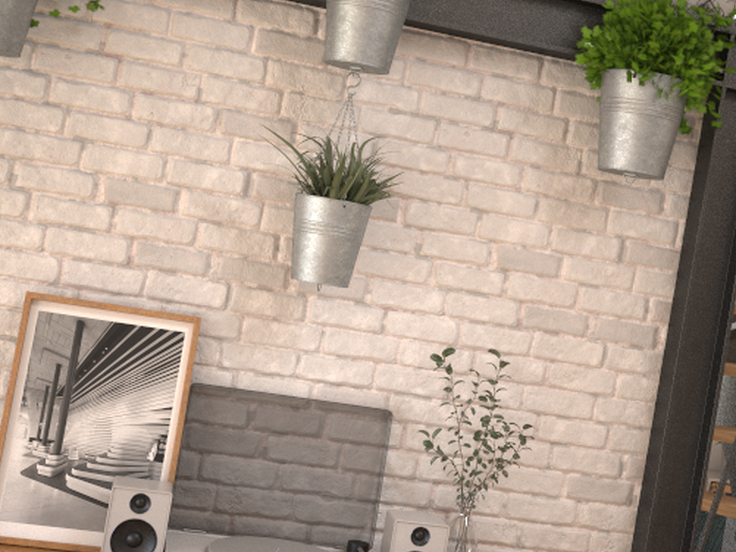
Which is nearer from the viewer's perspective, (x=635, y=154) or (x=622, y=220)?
(x=635, y=154)

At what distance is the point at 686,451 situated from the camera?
3443 millimetres

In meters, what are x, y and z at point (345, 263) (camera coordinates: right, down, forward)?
(-0.05, -0.03, 3.09)

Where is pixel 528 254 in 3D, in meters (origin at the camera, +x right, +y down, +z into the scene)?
(0.42, -0.06, 3.39)

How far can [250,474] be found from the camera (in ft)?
10.8

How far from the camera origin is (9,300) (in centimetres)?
321

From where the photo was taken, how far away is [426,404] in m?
3.37

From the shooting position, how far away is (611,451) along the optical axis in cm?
345

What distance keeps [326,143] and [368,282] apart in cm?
38

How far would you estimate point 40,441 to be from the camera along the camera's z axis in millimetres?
3142

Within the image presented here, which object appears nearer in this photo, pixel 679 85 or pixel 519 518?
pixel 679 85

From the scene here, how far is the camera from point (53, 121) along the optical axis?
3.20 metres

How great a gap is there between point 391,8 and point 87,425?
4.01 ft

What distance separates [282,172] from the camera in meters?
3.29

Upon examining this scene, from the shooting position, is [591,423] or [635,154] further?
[591,423]

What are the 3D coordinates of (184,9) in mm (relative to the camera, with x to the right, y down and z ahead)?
(-449, -656, 3234)

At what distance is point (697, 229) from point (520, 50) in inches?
26.0

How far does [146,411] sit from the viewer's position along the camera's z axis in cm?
319

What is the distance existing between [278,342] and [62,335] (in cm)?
52

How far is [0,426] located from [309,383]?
2.41ft

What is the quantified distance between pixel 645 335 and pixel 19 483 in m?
1.62
